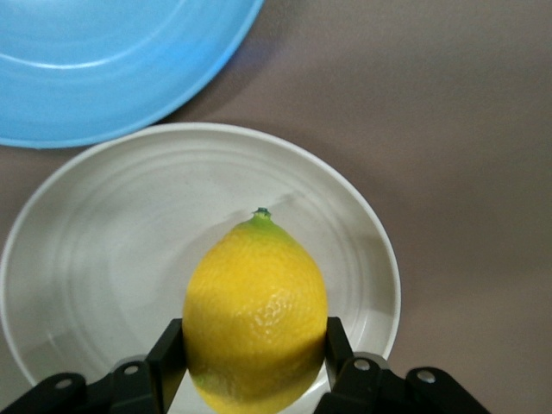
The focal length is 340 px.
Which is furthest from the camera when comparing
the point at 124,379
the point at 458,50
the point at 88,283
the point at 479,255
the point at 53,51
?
the point at 479,255

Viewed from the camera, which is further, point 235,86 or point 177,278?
point 177,278

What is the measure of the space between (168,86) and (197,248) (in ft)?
0.266

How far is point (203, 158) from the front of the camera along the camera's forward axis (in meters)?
0.151

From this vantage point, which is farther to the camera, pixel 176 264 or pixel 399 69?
pixel 176 264

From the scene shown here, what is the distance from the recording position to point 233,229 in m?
0.154

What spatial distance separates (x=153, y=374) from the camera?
0.116 m

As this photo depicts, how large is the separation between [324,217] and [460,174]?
0.077 metres

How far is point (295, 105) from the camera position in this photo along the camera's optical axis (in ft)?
0.510

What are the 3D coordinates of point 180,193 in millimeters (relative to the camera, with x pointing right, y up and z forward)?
(-47, 7, 160)

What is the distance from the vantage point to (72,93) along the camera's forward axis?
0.133 m

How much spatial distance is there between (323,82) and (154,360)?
134 mm

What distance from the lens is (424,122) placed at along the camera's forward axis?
16.3 centimetres

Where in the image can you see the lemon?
(255, 302)

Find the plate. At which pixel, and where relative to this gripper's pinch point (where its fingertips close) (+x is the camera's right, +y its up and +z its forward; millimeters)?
(95, 260), offset (-83, 33, 7)

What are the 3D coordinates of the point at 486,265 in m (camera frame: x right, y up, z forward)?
(0.125, -0.034, 0.199)

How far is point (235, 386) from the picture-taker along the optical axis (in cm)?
12.7

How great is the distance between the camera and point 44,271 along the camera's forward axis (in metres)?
0.163
